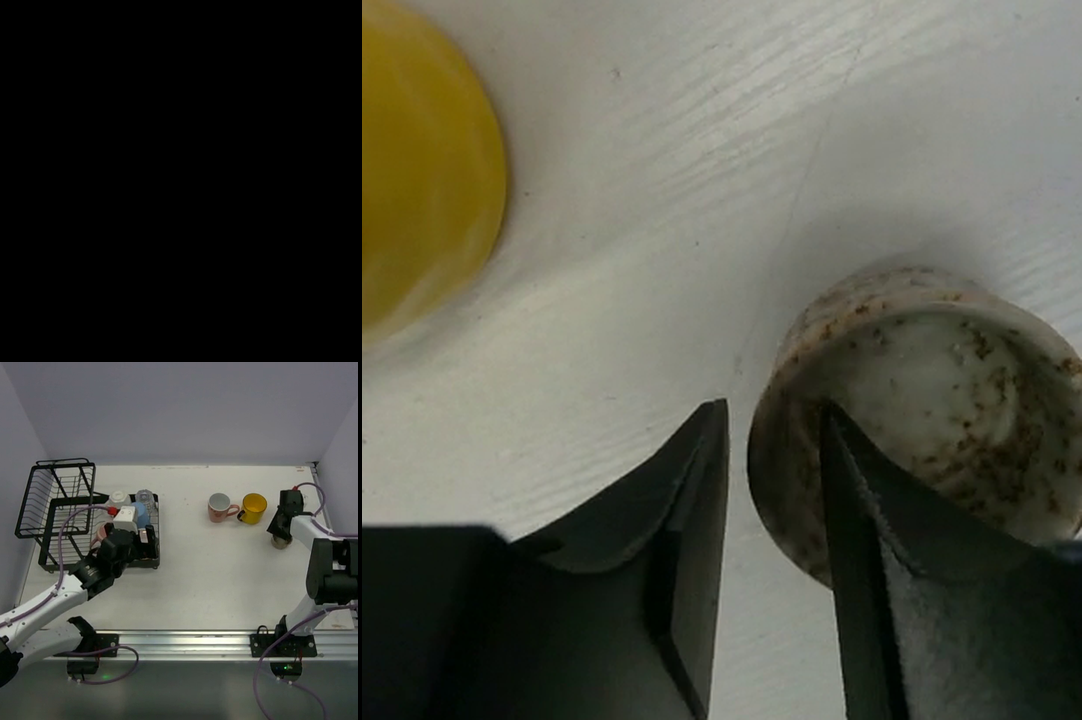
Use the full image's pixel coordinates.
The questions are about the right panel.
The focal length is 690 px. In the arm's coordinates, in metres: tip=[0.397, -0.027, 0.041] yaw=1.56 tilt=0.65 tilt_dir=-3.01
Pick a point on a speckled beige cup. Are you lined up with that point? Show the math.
Speckled beige cup: at (973, 396)
Where the gripper would land if lowered vertically: (771, 402)
Gap right in the image ≈ 0.047 m
Gap up in the image ≈ -0.004 m
Image right, in the arm's axes = (cos(yaw), sin(yaw)) = (cos(1.56), sin(1.56)) = (0.011, 1.000)
Image up, in the arm's axes = (-sin(yaw), cos(yaw)) = (-1.000, 0.011)
Move = gap right · image right + gap up · image up = 0.047 · (0.011, 1.000) + (-0.004) · (-1.000, 0.011) = (0.005, 0.047) m
Goal = tip + move = (0.397, -0.027) + (0.005, 0.047) = (0.402, 0.020) m
Length of the move = √(0.005² + 0.047²) = 0.047 m
Lined up (within 0.02 m)? 0.047 ≥ 0.02, so no
